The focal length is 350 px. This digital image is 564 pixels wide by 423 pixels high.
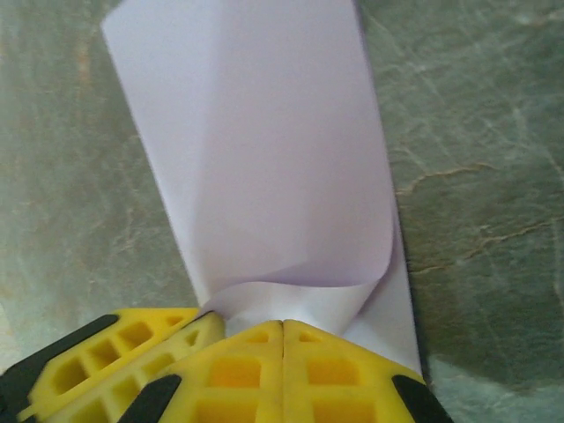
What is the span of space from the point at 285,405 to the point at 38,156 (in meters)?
0.257

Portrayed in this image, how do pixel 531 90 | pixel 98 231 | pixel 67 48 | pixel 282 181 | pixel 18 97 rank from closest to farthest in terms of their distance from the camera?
pixel 531 90 < pixel 282 181 < pixel 67 48 < pixel 98 231 < pixel 18 97

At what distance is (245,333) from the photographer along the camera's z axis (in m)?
0.082

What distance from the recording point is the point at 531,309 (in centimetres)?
7.1

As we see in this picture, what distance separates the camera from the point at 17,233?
340 millimetres

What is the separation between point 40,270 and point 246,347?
339mm

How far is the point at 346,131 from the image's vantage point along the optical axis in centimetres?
8.6

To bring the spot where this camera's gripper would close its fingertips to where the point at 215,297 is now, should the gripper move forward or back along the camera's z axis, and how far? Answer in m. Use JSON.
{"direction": "forward", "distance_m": 0.044}

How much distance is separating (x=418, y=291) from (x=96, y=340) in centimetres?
11.2

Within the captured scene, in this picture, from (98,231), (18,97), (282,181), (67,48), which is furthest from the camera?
(18,97)

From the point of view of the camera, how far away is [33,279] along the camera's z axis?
353mm

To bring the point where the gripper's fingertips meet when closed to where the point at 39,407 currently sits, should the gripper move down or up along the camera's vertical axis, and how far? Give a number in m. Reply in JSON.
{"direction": "down", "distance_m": 0.023}

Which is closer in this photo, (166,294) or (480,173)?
(480,173)

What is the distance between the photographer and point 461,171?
0.072 meters

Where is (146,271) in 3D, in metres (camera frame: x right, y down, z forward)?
(-0.073, 0.033, 0.179)

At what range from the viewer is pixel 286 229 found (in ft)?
0.355

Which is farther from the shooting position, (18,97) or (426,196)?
(18,97)

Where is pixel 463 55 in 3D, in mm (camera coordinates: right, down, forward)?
(34, -30, 66)

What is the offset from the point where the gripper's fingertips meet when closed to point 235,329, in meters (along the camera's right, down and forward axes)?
(-0.020, 0.013, 0.044)

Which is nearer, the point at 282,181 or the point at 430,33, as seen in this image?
the point at 430,33

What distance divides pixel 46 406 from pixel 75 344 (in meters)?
0.024

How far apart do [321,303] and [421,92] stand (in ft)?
0.216

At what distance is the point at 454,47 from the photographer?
0.067 metres

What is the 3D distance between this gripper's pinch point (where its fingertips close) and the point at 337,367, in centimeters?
2.4

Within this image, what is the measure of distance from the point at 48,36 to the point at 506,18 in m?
0.204

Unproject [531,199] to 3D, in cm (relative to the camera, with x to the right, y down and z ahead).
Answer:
(4.7, -0.2, 6.6)

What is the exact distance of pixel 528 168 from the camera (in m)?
0.065
